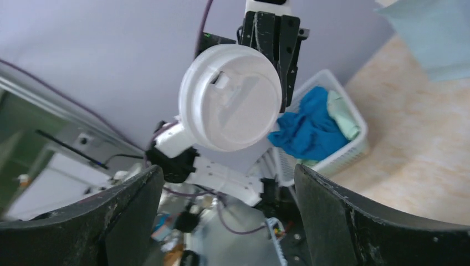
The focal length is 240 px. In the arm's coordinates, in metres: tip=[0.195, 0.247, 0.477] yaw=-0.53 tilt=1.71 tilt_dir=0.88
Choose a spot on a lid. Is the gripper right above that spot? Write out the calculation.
Lid: at (230, 91)
Where the gripper would land: below the picture
Offset right in the picture ≈ 0.018 m
Offset up in the picture ≈ 0.059 m
Picture right, in the arm's axes = (cos(yaw), sin(yaw)) = (cos(-0.53), sin(-0.53)) = (0.863, -0.506)
Picture up, in the arm's axes = (-sin(yaw), cos(yaw)) = (0.506, 0.863)
Move = offset right × picture right + offset up × picture up = 0.018 × (0.863, -0.506) + 0.059 × (0.506, 0.863) = (0.045, 0.042) m
New position = tip + move = (0.195, 0.247) + (0.045, 0.042) = (0.240, 0.289) m
Length of the move = √(0.045² + 0.042²) = 0.062 m
Lined up (within 0.02 m)? 0.062 ≥ 0.02, so no
